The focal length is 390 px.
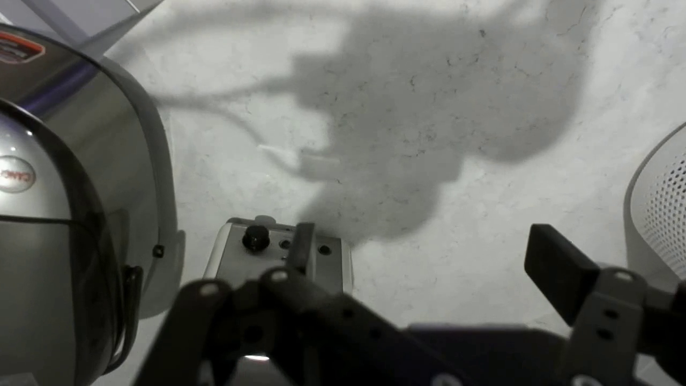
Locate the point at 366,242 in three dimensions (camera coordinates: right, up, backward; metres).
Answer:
(0.026, -0.063, -0.512)

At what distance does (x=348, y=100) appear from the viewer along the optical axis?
39.5 cm

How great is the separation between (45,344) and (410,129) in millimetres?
366

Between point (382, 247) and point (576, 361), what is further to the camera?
point (382, 247)

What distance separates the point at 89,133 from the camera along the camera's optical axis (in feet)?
0.937

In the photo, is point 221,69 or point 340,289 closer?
point 221,69

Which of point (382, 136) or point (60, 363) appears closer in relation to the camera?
point (60, 363)

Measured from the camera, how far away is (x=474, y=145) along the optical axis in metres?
0.432

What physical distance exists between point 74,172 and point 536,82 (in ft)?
1.328

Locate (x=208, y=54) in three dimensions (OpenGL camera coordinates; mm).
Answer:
(-127, 128, -363)

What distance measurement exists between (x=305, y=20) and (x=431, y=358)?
13.20 inches

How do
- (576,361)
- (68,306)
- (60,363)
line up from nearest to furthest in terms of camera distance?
(576,361)
(68,306)
(60,363)

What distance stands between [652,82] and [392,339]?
0.455m

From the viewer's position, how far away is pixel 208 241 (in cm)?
50.0

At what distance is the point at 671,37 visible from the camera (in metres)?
0.370

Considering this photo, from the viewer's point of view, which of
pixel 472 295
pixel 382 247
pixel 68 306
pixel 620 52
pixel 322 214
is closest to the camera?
pixel 68 306

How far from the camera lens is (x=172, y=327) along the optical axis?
0.303ft

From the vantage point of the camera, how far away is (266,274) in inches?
4.54

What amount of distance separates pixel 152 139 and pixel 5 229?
0.613ft

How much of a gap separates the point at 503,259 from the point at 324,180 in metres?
0.277

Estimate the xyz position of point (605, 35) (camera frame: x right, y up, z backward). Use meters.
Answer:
(0.242, 0.148, -0.367)

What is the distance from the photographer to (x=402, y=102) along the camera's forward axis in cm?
39.9

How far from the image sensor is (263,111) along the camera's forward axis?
1.307 ft
